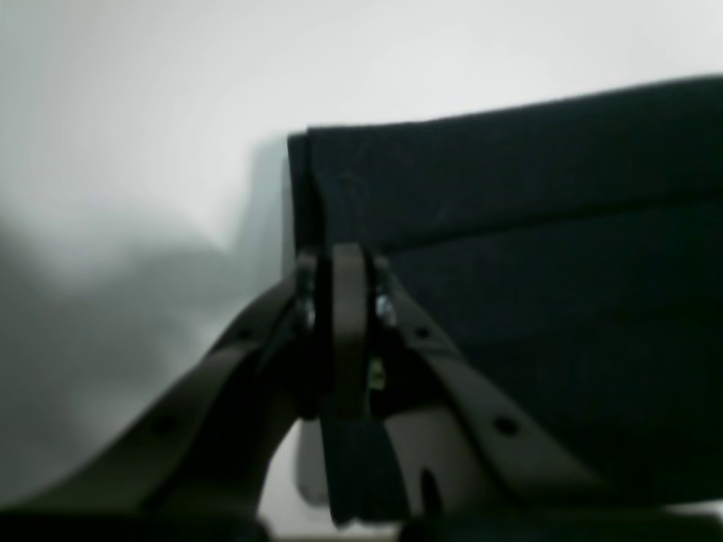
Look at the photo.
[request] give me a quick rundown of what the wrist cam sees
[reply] A dark piece of fabric, apparently folded, lies on a pale, plain surface and runs off the right side of the view. The dark gripper reaches in from the bottom, with its tip over the left part of the fabric. There's a soft shadow on the surface to the left.
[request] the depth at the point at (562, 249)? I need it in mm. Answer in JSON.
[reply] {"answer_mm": 193}
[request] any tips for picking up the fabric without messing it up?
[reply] Pinch all the layers together near an edge and lift slowly so the folds don't come apart.
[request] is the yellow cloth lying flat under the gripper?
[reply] The cloth is dark, nearly black, not yellow.
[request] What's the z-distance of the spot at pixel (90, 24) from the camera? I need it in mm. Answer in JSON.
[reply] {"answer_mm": 219}
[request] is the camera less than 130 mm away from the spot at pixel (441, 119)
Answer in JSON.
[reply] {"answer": false}
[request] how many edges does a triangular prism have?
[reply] Nine edges.
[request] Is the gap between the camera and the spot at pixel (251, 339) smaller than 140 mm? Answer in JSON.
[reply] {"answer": true}
